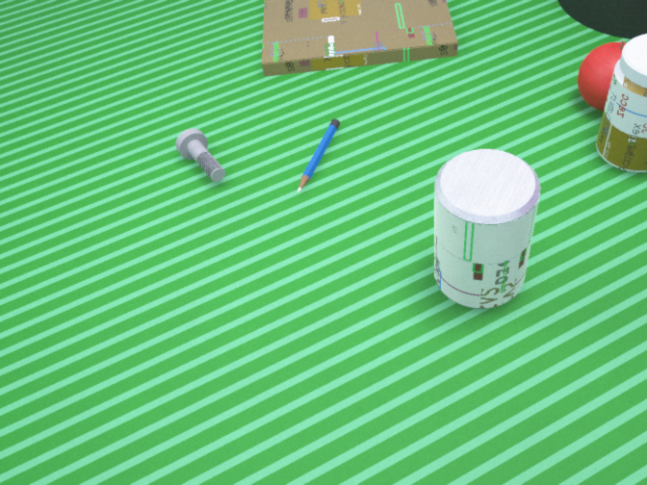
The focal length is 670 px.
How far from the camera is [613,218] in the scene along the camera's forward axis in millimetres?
572

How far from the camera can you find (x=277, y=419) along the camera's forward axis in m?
0.493

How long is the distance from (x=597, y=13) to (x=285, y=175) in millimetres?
398

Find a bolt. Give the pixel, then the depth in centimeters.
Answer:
(196,150), 66.0 centimeters

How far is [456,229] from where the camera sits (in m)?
0.466

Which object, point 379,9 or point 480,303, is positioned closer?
point 480,303

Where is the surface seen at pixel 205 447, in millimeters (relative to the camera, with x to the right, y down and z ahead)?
(-84, 147, 486)

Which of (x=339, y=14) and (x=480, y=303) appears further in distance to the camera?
(x=339, y=14)

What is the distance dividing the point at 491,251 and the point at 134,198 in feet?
1.177

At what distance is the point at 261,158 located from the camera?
675 millimetres

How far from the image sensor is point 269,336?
21.25 inches

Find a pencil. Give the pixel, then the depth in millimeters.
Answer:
(319, 153), 657 millimeters

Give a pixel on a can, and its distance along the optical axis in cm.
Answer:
[483, 226], 45.1 cm

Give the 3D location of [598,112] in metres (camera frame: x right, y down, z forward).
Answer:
(0.276, -0.131, 0.661)

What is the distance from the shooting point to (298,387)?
50.7 centimetres

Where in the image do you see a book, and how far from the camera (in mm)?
[353, 34], 765 mm

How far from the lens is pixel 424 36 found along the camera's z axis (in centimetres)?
74.8

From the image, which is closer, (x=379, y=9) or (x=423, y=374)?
(x=423, y=374)

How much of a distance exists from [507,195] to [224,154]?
32.6 cm

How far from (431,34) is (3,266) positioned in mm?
498

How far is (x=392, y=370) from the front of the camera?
506 millimetres
